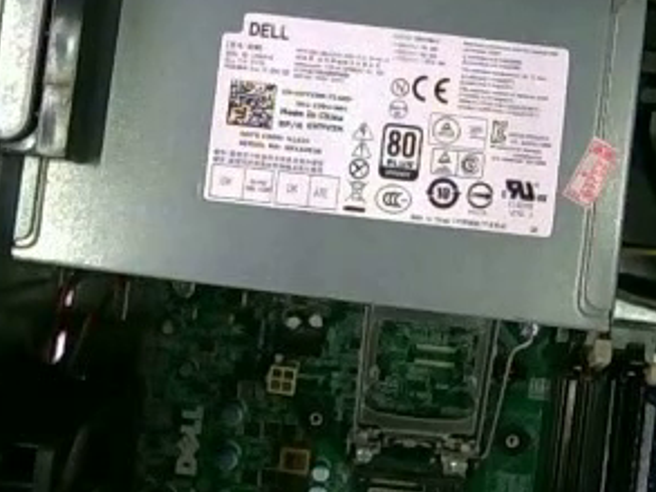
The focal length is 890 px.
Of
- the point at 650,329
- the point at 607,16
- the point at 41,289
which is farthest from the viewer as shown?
the point at 650,329

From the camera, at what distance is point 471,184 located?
0.645 ft

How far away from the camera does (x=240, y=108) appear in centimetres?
19.7

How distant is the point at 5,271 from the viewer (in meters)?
0.211

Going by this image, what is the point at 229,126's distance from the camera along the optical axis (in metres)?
0.197

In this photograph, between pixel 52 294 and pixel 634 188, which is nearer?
pixel 52 294

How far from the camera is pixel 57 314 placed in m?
0.289

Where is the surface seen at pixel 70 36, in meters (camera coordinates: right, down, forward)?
(-0.054, -0.044, 0.186)

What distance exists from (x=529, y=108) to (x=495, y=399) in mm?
170

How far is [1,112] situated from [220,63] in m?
0.047

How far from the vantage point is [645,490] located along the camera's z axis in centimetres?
31.7

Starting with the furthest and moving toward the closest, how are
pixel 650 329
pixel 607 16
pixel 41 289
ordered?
pixel 650 329
pixel 41 289
pixel 607 16

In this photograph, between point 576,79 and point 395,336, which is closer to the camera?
point 576,79

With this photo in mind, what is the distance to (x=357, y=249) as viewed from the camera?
19.8 centimetres

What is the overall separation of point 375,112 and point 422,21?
0.023 m

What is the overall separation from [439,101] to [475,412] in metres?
0.174

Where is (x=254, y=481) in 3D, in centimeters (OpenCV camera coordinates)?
(-2.8, 8.9, 34.2)

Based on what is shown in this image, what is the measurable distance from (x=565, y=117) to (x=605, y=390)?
166 millimetres

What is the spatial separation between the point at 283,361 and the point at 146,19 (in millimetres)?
174

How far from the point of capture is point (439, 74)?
19.6cm

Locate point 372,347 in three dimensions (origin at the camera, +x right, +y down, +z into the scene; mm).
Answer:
(17, 38, 340)

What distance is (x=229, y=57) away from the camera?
196 millimetres

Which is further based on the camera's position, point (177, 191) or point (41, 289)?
point (41, 289)
